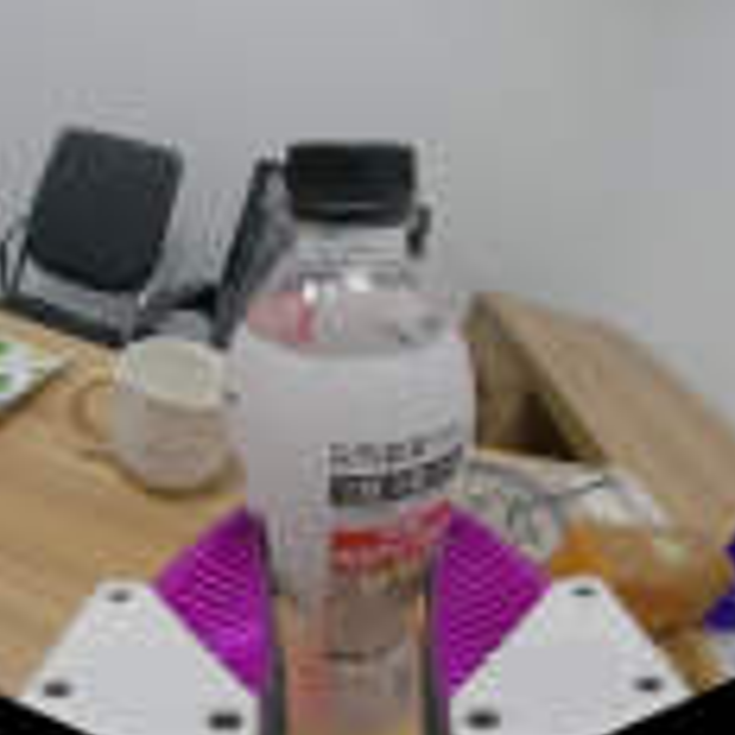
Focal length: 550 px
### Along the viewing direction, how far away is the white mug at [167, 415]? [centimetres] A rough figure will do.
34 centimetres

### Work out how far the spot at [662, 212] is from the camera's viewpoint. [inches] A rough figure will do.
52 inches

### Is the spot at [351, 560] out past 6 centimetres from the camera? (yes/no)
Yes

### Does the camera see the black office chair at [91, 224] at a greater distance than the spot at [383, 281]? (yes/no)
Yes

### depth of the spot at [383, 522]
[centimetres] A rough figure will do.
11 centimetres

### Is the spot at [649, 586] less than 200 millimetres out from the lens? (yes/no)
No

